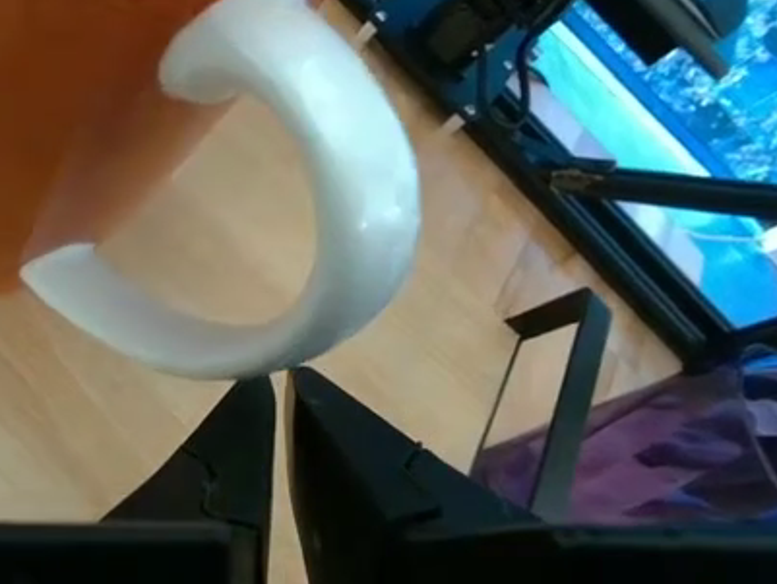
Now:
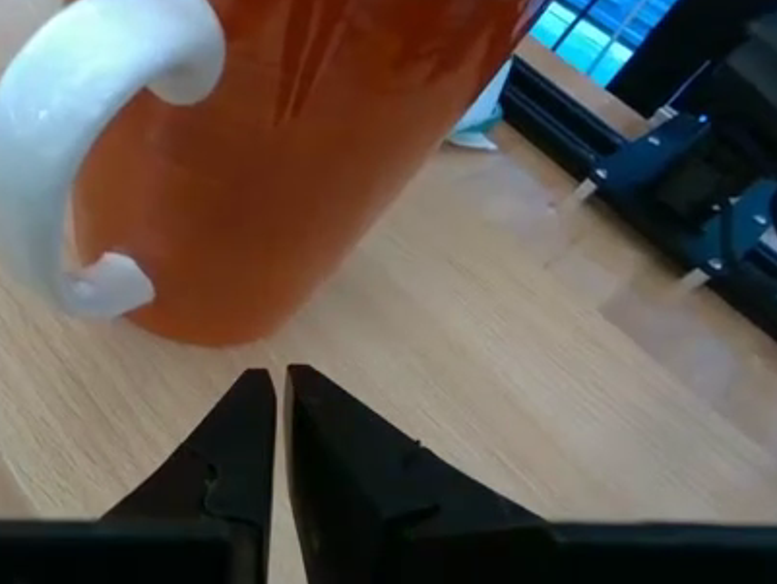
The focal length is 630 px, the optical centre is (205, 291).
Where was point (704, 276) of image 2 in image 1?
[460, 121]
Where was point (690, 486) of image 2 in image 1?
[433, 354]
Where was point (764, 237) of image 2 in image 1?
[509, 82]
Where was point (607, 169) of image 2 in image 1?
[386, 12]
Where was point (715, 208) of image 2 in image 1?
[474, 54]
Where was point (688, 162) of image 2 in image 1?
[455, 6]
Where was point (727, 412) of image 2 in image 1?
[469, 247]
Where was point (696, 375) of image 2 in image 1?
[448, 216]
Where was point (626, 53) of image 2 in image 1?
out of view
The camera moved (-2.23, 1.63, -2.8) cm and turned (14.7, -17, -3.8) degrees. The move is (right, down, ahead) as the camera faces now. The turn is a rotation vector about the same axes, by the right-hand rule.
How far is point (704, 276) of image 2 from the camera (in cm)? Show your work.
Match in image 1: (460, 121)
Lens distortion: small
With the camera's turn undone = (460, 121) rotated by (-14.7, 17, 3.8) degrees = (709, 298)
Shift in y = 298 - 276 = 22 px
Pixels from centre = 298 - 291 = 7 px
Depth = (focal length * move down - pixels from centre * move ahead) / shift = (630 * 1.63 - 7 * (-2.8)) / 22 = (1026.9 - (-19.6)) / 22 = 1046.5 / 22 = 47.6 cm
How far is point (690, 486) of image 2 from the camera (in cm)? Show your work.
Match in image 1: (433, 354)
Lens distortion: too large to triangulate
Depth by eye ≈ 19.4 cm
